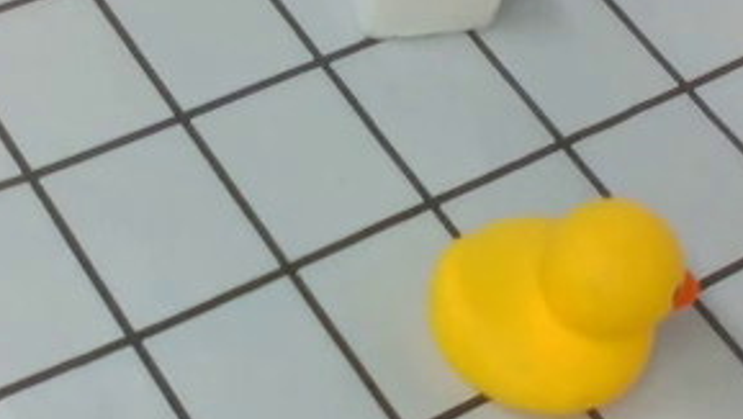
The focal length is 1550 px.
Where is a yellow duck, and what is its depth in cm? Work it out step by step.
Pixel: (556, 309)
Opposite edges: (436, 339), (687, 285)
Apparent span = √((687 - 436)² + (339 - 285)²) = 257 px
Real span ≈ 5.5 cm
Distance from the camera = focal length × real span / apparent span = 1550 × 5.5 / 257 = 33.2 cm
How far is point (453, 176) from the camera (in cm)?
38.1
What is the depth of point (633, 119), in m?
0.400
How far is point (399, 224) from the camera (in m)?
0.371
